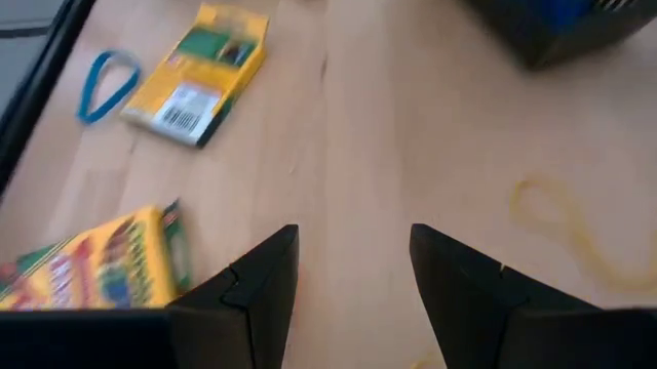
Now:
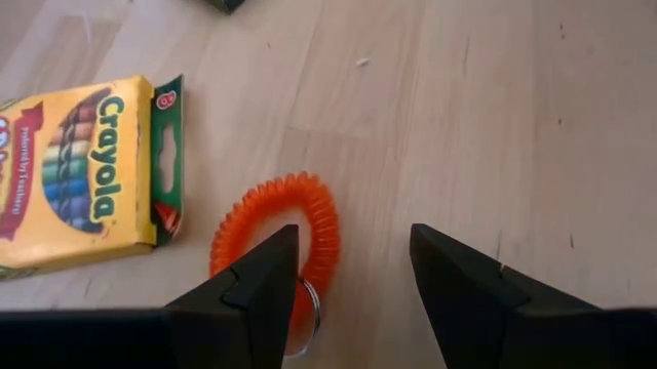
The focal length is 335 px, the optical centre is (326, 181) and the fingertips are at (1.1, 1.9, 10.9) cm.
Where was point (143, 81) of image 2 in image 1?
[154, 208]
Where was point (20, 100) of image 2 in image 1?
[73, 238]
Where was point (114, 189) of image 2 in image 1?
[149, 283]
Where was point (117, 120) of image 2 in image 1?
[142, 237]
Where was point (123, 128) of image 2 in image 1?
[147, 242]
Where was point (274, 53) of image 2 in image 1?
[234, 174]
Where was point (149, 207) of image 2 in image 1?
[174, 292]
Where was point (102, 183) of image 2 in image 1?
[141, 282]
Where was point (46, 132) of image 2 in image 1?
[95, 256]
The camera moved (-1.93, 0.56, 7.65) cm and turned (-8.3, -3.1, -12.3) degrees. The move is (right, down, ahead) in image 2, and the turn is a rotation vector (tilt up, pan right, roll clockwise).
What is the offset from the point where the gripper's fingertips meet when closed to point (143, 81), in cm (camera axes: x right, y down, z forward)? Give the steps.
Match in image 1: (154, 208)
Lens distortion: small
Corrected for the turn = (154, 208) rotated by (8.3, 3.1, 12.3) degrees = (179, 125)
Parallax in y = 125 − 81 = 44 px
Pixels from centre = 125 − 181 = -56 px
Depth = (focal length × move down − pixels from centre × move ahead) / parallax = (335 × 0.56 − (-56) × 7.65) / 44 = (187.6 − (-428.4)) / 44 = 616 / 44 = 14.0 cm
Right of the camera ≈ -7.8 cm
Down from the camera ≈ -4.2 cm
From the fingertips = (right, down, depth) − fingertips = (-7.8, -4.2, 14.0) − (1.1, 1.9, 10.9) = (-8.9, -6.1, 3.1) cm
Would the fingertips close on that exact spot? no
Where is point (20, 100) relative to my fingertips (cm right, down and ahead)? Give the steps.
Match in image 1: (73, 238)
Lens distortion: small
Corrected for the turn = (73, 238) rotated by (8.3, 3.1, 12.3) degrees = (100, 137)
Parallax in x = 100 − 20 = 80 px
Pixels from centre = 100 − 326 = -226 px
Depth = (focal length × move right − pixels from centre × move ahead) / parallax = (335 × (-1.93) − (-226) × 7.65) / 80 = (-646.55 − (-1728.9)) / 80 = 1082.35 / 80 = 13.5 cm
Right of the camera ≈ -12.5 cm
Down from the camera ≈ -3.3 cm
From the fingertips = (right, down, depth) − fingertips = (-12.5, -3.3, 13.5) − (1.1, 1.9, 10.9) = (-13.6, -5.2, 2.6) cm
Would the fingertips close on that exact spot? no
